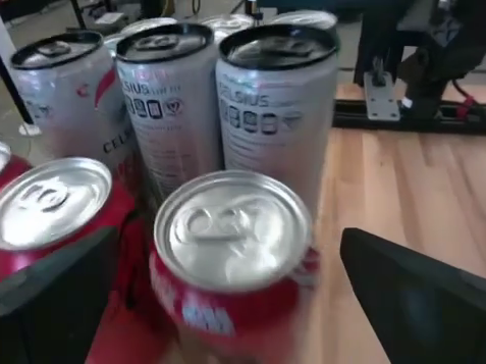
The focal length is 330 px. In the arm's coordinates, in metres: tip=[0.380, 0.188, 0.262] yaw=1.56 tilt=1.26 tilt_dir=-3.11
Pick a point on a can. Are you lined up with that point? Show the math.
Can: pixel (227, 251)
Going straight down, the gripper lands at: (231, 242)
Offset right in the picture ≈ -0.001 m
Offset up in the picture ≈ -0.003 m
Picture right, in the arm's axes = (cos(yaw), sin(yaw)) = (cos(1.56), sin(1.56)) = (0.011, 1.000)
Picture up, in the arm's axes = (-sin(yaw), cos(yaw)) = (-1.000, 0.011)
Move = offset right × picture right + offset up × picture up = -0.001 × (0.011, 1.000) + (-0.003) × (-1.000, 0.011) = (0.003, -0.001) m
New position = tip + move = (0.380, 0.188) + (0.003, -0.001) = (0.383, 0.187) m
Length of the move = √(0.003² + (-0.001)²) = 0.003 m
Lined up (within 0.02 m)? 0.003 < 0.02, so yes
